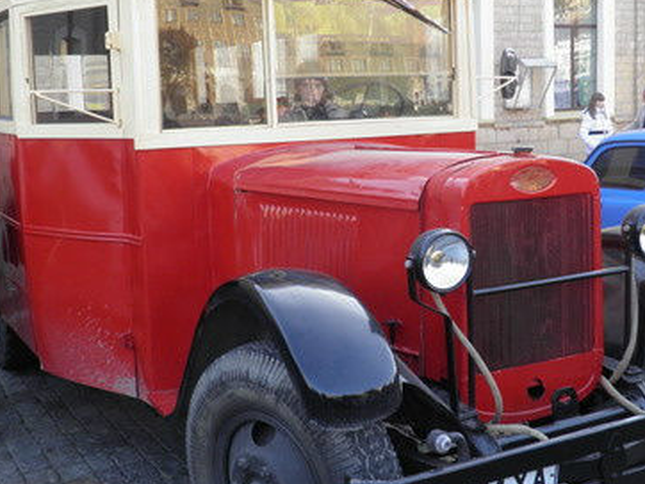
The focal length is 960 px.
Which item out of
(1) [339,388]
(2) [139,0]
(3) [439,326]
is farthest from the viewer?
(2) [139,0]

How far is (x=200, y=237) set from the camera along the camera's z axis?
13.8 ft

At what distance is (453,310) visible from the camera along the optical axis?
3.18 metres

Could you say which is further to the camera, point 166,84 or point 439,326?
point 166,84

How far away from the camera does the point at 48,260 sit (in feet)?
15.2

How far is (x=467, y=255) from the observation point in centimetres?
294

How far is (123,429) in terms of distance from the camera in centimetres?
496

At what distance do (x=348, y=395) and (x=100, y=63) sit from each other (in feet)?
7.02

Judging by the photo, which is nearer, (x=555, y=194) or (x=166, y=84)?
(x=555, y=194)

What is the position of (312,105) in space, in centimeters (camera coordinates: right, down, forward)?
(-4, -60, 427)

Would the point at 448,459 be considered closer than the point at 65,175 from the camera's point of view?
Yes

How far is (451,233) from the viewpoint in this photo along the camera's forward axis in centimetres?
291

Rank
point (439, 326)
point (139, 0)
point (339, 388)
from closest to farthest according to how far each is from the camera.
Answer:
point (339, 388), point (439, 326), point (139, 0)

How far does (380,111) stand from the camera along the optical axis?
4431 mm

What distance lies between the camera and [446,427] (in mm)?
3089

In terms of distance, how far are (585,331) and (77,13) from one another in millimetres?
2520

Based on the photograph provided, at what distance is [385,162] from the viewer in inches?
141

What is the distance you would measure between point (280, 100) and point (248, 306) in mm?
1343

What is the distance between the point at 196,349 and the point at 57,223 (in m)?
1.40

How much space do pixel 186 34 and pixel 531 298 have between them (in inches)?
71.6

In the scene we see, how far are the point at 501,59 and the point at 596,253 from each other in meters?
13.1

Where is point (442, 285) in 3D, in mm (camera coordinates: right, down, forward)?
(362, 132, 2909)

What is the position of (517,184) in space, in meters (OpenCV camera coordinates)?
(0.65, -0.19, 3.21)
